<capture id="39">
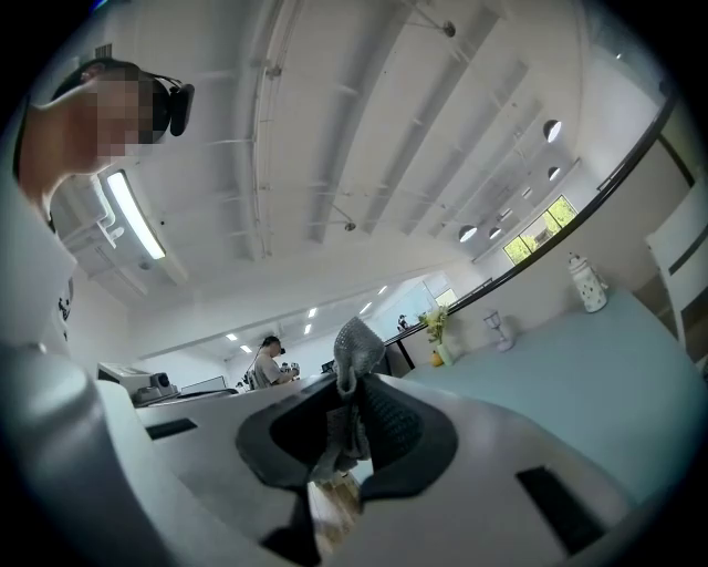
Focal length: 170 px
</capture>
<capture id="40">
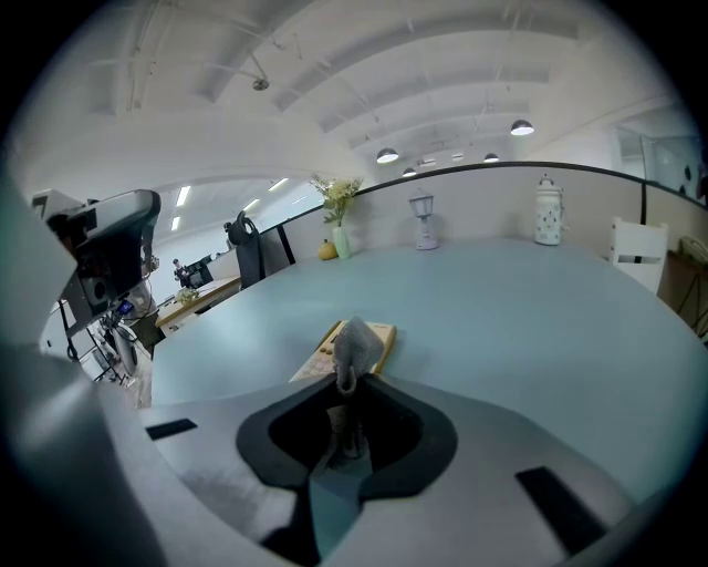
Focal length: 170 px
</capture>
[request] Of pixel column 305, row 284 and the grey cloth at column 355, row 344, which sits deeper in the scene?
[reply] pixel column 305, row 284
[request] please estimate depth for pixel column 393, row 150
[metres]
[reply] roughly 3.01 m
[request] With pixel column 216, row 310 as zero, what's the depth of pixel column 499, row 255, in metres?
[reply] roughly -0.16 m
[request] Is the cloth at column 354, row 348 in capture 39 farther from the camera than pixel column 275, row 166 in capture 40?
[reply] no
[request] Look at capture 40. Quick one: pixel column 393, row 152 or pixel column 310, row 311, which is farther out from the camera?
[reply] pixel column 393, row 152
